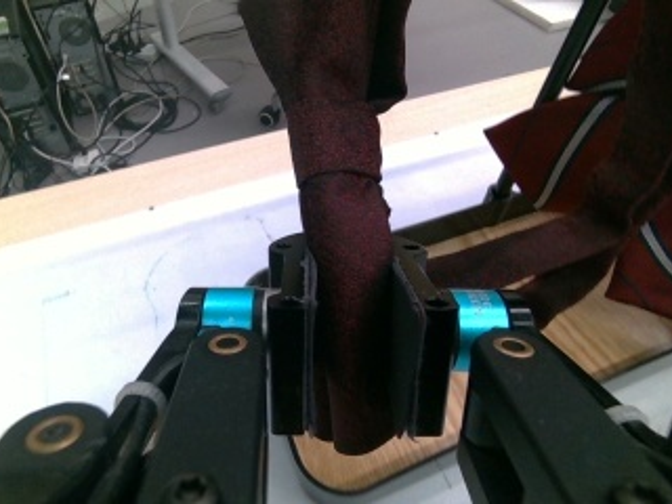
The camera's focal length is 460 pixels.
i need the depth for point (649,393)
21.0 cm
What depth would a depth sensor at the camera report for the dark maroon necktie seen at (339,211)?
7.7 cm
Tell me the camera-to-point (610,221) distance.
11.9 cm
